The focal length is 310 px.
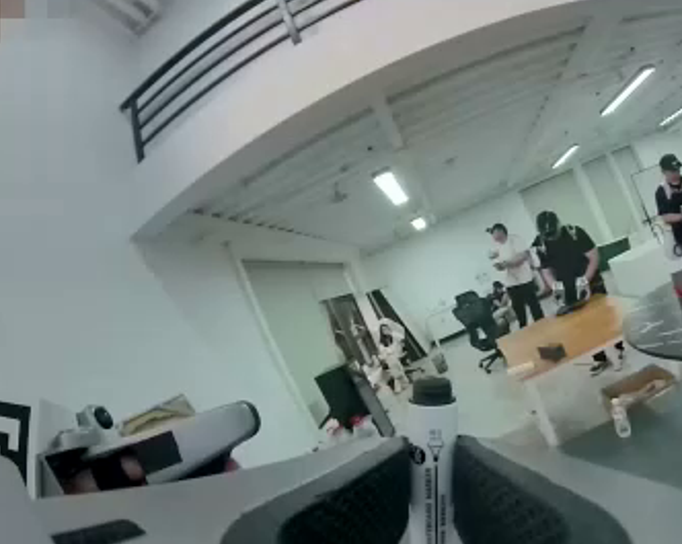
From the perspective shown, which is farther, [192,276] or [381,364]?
[381,364]

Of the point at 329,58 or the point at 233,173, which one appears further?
the point at 233,173

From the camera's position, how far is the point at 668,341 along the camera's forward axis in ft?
1.843

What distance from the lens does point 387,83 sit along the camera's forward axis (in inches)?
69.47

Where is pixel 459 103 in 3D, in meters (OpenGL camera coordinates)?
(1.040, 1.626, -2.587)

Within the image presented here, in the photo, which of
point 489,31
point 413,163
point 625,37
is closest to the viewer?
point 489,31

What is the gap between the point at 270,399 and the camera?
113.29 inches

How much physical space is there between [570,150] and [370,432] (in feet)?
18.071

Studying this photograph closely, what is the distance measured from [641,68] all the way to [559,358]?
3.342m

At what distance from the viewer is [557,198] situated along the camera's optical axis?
202.94 inches

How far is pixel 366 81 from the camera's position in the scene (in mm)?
1683

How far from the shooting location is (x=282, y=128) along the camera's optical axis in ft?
6.148

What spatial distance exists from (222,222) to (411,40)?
2.461m

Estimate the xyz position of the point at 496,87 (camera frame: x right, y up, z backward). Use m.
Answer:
(1.362, 1.789, -2.426)

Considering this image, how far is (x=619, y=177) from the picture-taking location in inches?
178.84

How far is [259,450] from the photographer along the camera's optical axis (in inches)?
96.42

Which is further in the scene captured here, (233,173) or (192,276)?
(192,276)

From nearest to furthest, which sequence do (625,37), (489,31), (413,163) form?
(489,31) → (625,37) → (413,163)

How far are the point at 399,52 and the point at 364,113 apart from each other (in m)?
0.777

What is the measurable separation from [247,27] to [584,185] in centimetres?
624.6

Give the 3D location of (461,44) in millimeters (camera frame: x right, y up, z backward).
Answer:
(636, 1390, -1526)

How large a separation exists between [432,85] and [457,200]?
11.742 ft

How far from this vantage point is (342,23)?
167.5cm
